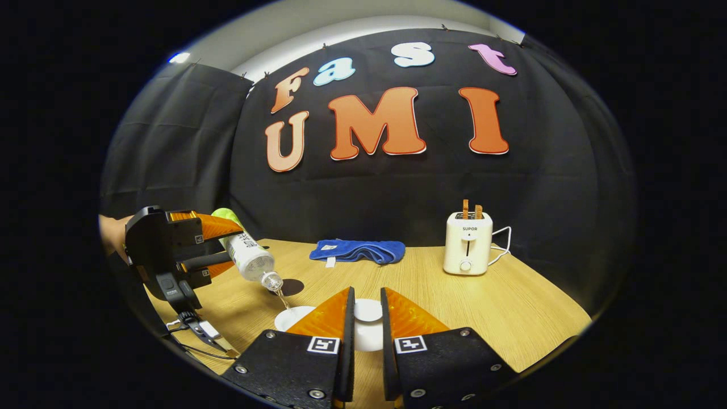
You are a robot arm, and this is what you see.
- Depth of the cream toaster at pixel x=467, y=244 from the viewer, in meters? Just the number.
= 0.351
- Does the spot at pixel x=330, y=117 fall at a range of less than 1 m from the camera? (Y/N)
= Y
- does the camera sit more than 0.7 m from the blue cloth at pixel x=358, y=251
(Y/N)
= N
